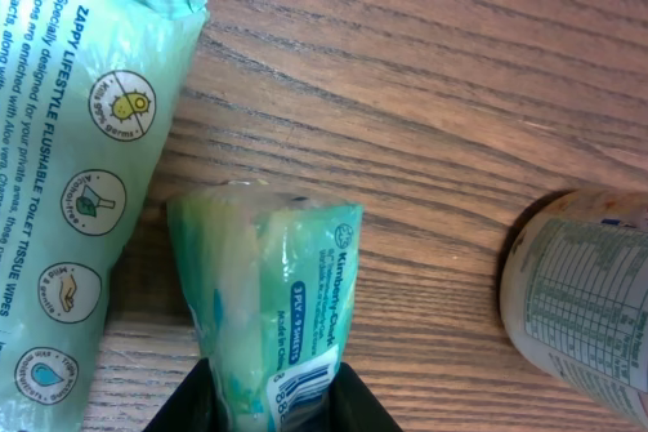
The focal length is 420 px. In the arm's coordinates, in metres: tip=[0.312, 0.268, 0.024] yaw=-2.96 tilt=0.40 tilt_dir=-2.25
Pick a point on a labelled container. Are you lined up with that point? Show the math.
Labelled container: pixel (600, 297)
Going straight down, the gripper lands at: (285, 383)
Gap right in the image ≈ 0.082 m
Gap up in the image ≈ 0.016 m
Image right, in the arm's axes = (cos(yaw), sin(yaw)) = (cos(-2.96), sin(-2.96)) = (-0.984, -0.181)
Image up, in the arm's axes = (-sin(yaw), cos(yaw)) = (0.181, -0.984)
Move = gap right * image right + gap up * image up = 0.082 * (-0.984, -0.181) + 0.016 * (0.181, -0.984) = (-0.078, -0.031) m
Goal = tip + move = (0.312, 0.268) + (-0.078, -0.031) = (0.234, 0.237) m
Distance to move = sqrt((-0.078)^2 + (-0.031)^2) = 0.084 m
Lined up (within 0.02 m)? 0.084 >= 0.02, so no
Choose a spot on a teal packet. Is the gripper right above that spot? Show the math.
Teal packet: pixel (25, 127)
Going straight down, the gripper lands at: (285, 383)
Gap right in the image ≈ -0.049 m
Gap up in the image ≈ 0.056 m
Image right, in the arm's axes = (cos(yaw), sin(yaw)) = (cos(-2.96), sin(-2.96)) = (-0.984, -0.181)
Image up, in the arm's axes = (-sin(yaw), cos(yaw)) = (0.181, -0.984)
Move = gap right * image right + gap up * image up = -0.049 * (-0.984, -0.181) + 0.056 * (0.181, -0.984) = (0.058, -0.046) m
Goal = tip + move = (0.312, 0.268) + (0.058, -0.046) = (0.370, 0.222) m
Distance to move = sqrt(0.058^2 + (-0.046)^2) = 0.074 m
Lined up (within 0.02 m)? 0.074 >= 0.02, so no
